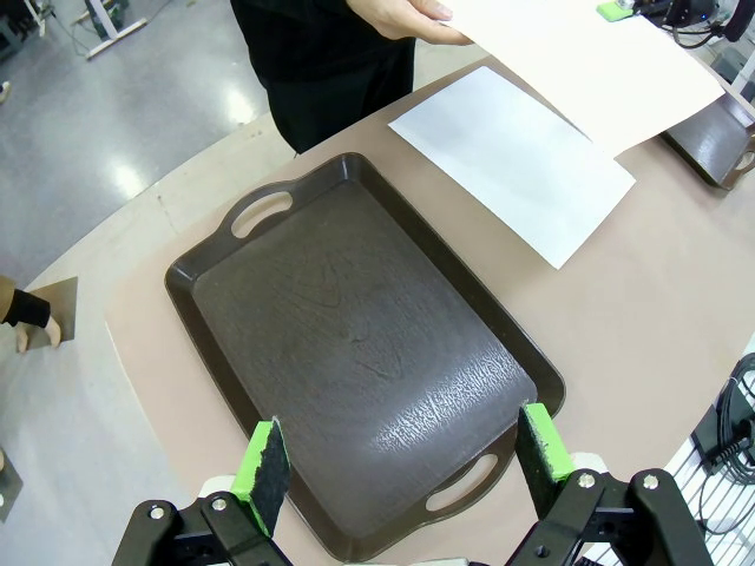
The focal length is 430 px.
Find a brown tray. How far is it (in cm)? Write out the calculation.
Position in the image: (336, 321)
Opposite edges: (278, 417), (463, 263)
Size in the image = √((463 - 278)² + (417 - 263)²) = 241 px
Physical size ≈ 25.8 cm
Distance = focal length · physical size / size in the image = 430 · 25.8 / 241 = 46.0 cm
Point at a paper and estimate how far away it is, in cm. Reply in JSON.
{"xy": [523, 162], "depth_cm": 53.5}
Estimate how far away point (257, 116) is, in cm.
180.4
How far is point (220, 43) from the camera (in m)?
2.082
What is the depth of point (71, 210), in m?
1.700
